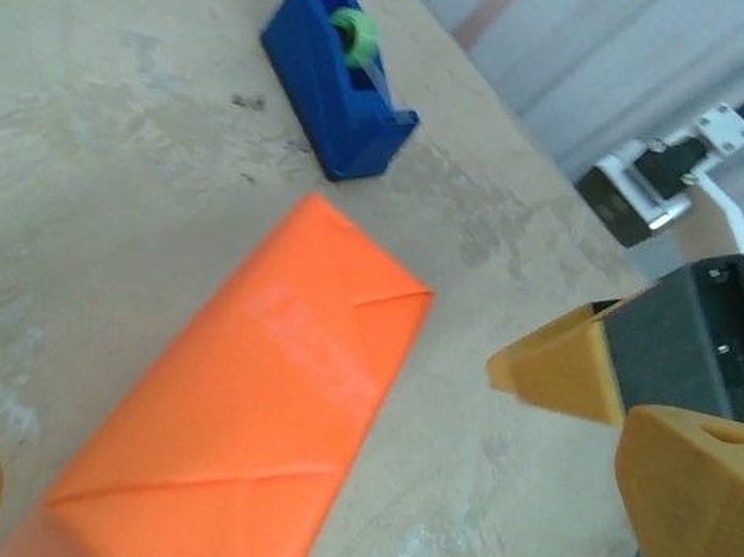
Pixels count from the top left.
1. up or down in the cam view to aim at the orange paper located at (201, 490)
Down from the camera's view.
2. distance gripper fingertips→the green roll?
It measures 0.422 metres.
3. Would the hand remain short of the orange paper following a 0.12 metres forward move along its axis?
No.
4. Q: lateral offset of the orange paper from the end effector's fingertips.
0.027 metres left to line up with the orange paper.
